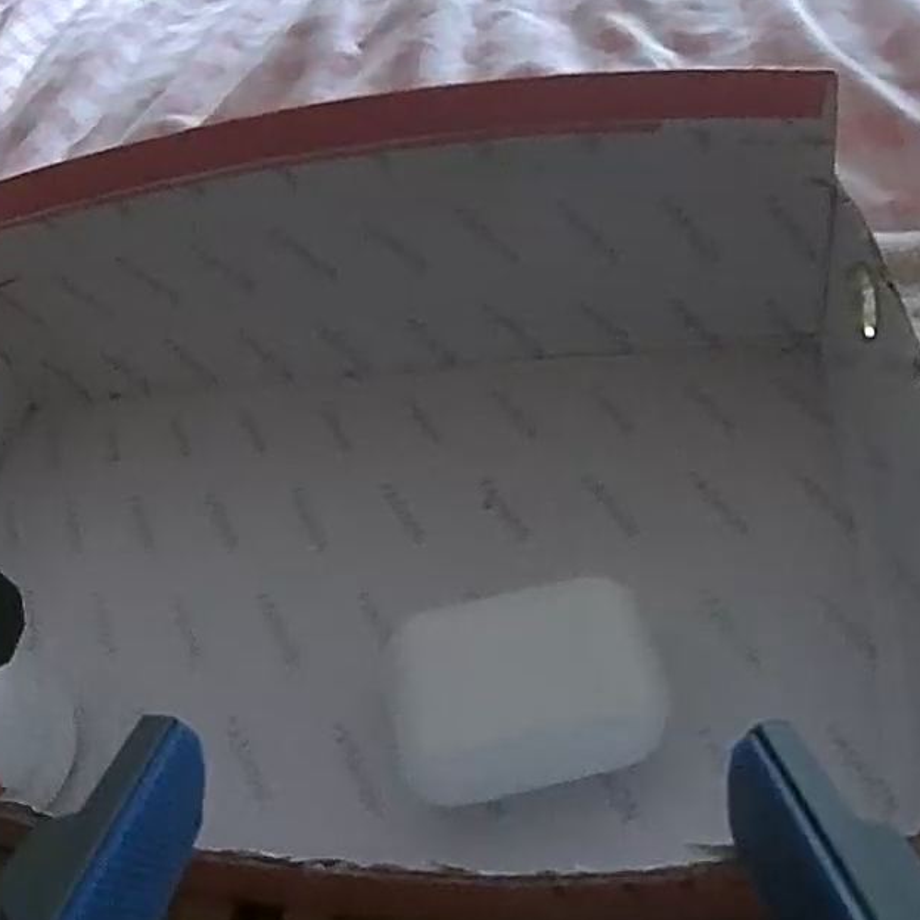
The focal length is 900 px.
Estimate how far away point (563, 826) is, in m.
0.172
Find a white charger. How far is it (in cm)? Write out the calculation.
Pixel: (518, 690)
Opposite edges: (393, 719), (659, 662)
Apparent span = sqrt((659 - 393)^2 + (719 - 662)^2) = 272 px
Actual span: about 5.5 cm
Distance = focal length * actual span / apparent span = 900 * 5.5 / 272 = 18.2 cm
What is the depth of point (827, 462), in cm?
21.7
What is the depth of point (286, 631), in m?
0.217
